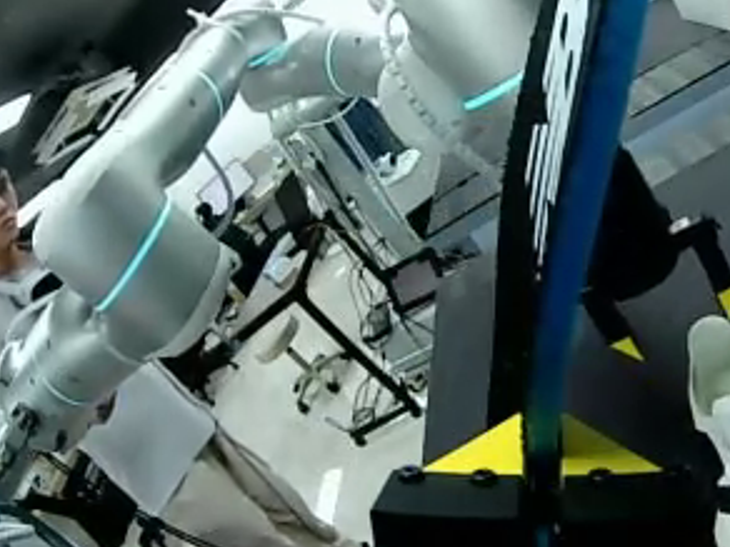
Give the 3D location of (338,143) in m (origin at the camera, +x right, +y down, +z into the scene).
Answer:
(-0.124, -0.530, 2.155)

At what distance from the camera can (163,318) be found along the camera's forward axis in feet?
1.402

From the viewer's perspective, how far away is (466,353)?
848mm

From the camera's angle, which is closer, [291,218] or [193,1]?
[291,218]

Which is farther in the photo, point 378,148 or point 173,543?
point 378,148

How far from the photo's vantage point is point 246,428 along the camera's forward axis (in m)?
3.398

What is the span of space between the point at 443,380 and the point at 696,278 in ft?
1.405

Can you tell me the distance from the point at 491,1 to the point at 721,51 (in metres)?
1.151

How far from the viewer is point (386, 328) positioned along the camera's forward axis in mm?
2156

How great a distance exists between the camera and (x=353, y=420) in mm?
2504

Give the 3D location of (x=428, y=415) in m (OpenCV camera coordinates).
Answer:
(0.090, 0.221, 0.795)

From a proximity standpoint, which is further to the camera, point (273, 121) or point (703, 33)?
point (273, 121)

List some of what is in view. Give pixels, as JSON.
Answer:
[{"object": "insole", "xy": [558, 158]}]

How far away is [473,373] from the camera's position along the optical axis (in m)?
0.796

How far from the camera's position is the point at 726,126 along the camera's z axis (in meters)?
0.763

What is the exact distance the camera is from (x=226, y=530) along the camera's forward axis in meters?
1.231

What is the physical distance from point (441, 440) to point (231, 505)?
0.794m

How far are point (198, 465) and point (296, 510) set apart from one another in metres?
0.379
